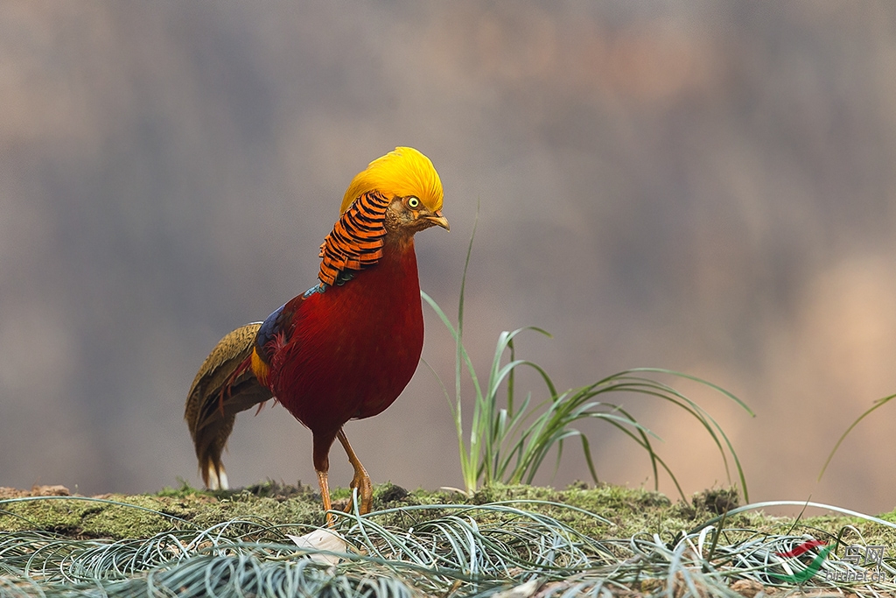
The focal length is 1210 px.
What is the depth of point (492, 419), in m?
1.492
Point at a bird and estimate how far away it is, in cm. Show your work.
Location: (332, 327)
Endpoints: (225, 488), (435, 169)
Size in the image = sqrt((435 - 225)^2 + (488 - 169)^2) = 382 px
Physical size ≈ 35.0 cm
Depth = focal length * physical size / size in the image = 1210 * 35.0 / 382 = 110.9 cm
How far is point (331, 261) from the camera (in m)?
1.107
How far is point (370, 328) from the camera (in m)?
1.095
